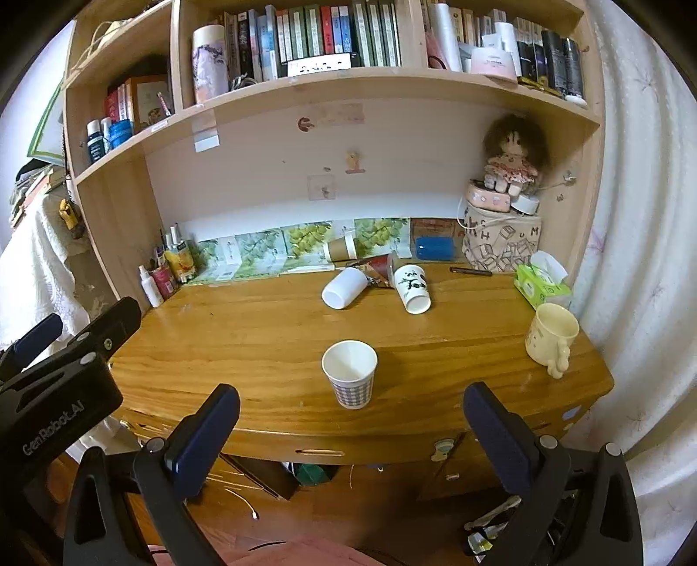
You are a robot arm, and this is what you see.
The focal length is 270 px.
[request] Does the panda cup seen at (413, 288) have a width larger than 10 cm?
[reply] No
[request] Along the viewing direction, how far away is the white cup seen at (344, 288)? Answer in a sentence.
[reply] The white cup seen at (344, 288) has a depth from the camera of 53.9 cm.
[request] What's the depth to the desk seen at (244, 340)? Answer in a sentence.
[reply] Along the camera's viewing axis, the desk seen at (244, 340) is 50.5 cm out.
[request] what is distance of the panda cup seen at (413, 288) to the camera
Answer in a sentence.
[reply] Seen from the camera, the panda cup seen at (413, 288) lies at a depth of 50.7 cm.
